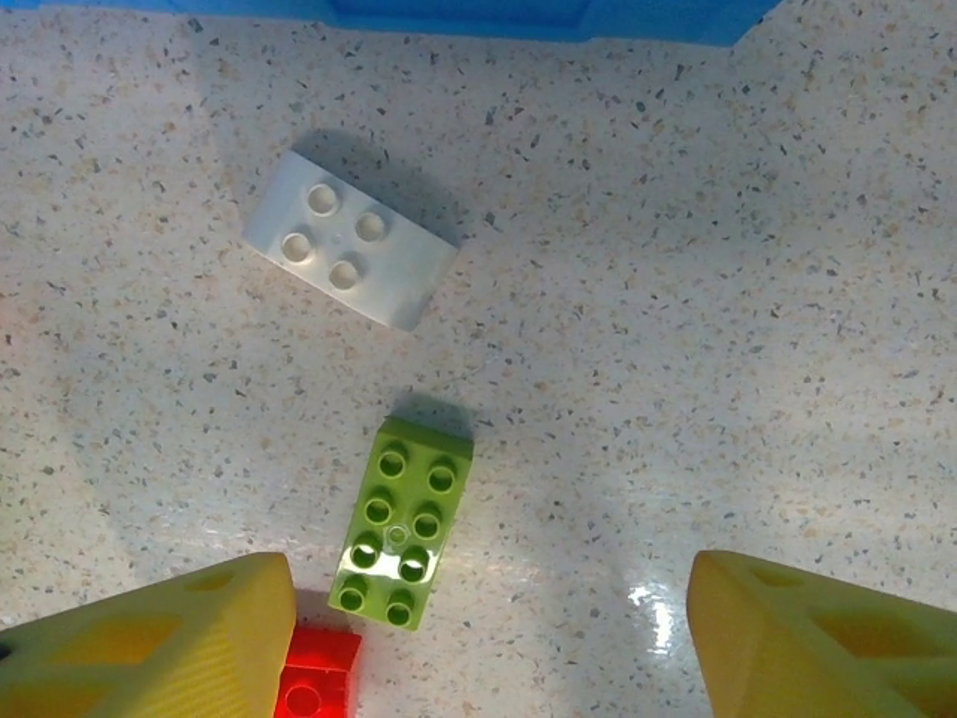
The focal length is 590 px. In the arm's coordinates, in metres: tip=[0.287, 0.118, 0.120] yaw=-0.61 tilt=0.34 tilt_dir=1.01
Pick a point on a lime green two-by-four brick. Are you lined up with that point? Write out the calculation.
Lime green two-by-four brick: at (401, 519)
Going straight down, the gripper lands at: (493, 429)
Offset right in the picture ~ -0.030 m
Offset up in the picture ~ -0.026 m
Picture right, in the arm's axes = (cos(yaw), sin(yaw)) = (cos(-0.61), sin(-0.61)) = (0.820, -0.573)
Picture up, in the arm's axes = (-sin(yaw), cos(yaw)) = (0.573, 0.820)
Move = offset right * picture right + offset up * picture up = -0.030 * (0.820, -0.573) + (-0.026) * (0.573, 0.820) = (-0.039, -0.004) m
Target = tip + move = (0.287, 0.118) + (-0.039, -0.004) = (0.248, 0.114) m
Distance to move = sqrt((-0.039)**2 + (-0.004)**2) = 0.039 m
Lined up (within 0.02 m)? 0.039 >= 0.02, so no
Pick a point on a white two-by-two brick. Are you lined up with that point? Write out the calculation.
White two-by-two brick: at (353, 259)
Going straight down, the gripper lands at: (493, 429)
Offset right in the picture ~ -0.041 m
Offset up in the picture ~ 0.057 m
Picture right, in the arm's axes = (cos(yaw), sin(yaw)) = (cos(-0.61), sin(-0.61)) = (0.820, -0.573)
Picture up, in the arm's axes = (-sin(yaw), cos(yaw)) = (0.573, 0.820)
Move = offset right * picture right + offset up * picture up = -0.041 * (0.820, -0.573) + 0.057 * (0.573, 0.820) = (-0.001, 0.070) m
Target = tip + move = (0.287, 0.118) + (-0.001, 0.070) = (0.286, 0.188) m
Distance to move = sqrt((-0.001)**2 + 0.070**2) = 0.070 m
Lined up (within 0.02 m)? 0.070 >= 0.02, so no
